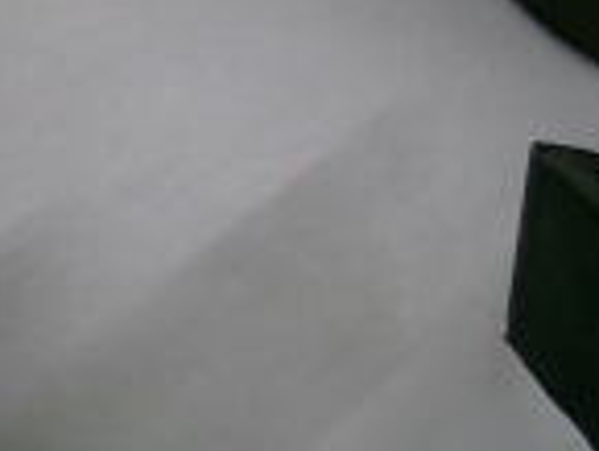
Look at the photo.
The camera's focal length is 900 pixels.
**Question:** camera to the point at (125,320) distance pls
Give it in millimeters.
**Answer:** 116

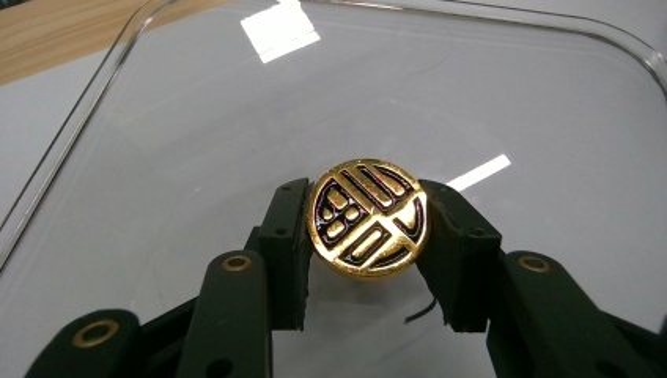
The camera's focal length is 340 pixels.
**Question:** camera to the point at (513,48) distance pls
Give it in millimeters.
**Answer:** 159

